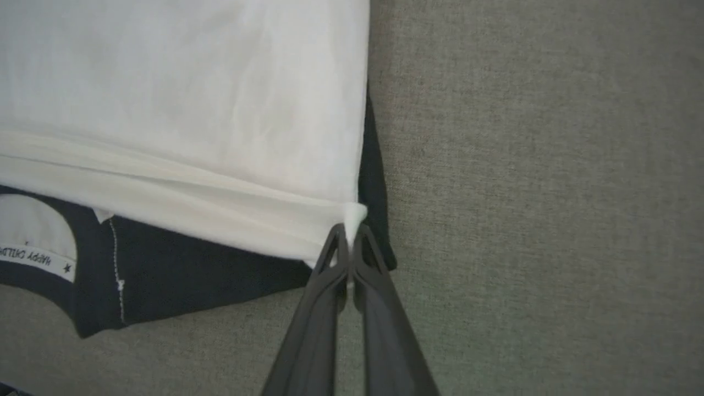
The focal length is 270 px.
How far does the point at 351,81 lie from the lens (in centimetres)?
13.2

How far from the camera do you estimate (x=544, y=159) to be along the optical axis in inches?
5.12

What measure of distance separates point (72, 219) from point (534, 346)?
0.736 feet

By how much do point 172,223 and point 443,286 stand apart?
0.127 metres

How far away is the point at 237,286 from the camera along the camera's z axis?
0.405 ft

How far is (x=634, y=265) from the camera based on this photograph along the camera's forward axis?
0.119 metres

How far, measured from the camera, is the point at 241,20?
14.5 centimetres

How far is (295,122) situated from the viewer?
13.4 centimetres

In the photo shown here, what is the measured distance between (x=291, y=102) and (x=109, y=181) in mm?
97

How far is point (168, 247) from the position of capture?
0.124m

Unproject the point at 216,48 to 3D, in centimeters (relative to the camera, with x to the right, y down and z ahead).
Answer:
(-7.2, -8.1, 14.5)

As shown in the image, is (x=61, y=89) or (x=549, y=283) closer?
(x=549, y=283)

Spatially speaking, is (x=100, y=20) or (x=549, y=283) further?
(x=100, y=20)

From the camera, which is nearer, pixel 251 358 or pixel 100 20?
pixel 251 358

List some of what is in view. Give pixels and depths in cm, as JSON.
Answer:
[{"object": "white fabric", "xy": [181, 94], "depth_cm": 14.2}]

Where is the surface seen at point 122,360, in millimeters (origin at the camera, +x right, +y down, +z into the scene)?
(-106, 76, 122)

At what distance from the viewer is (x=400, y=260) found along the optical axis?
124 millimetres

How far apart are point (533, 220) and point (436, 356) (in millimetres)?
75
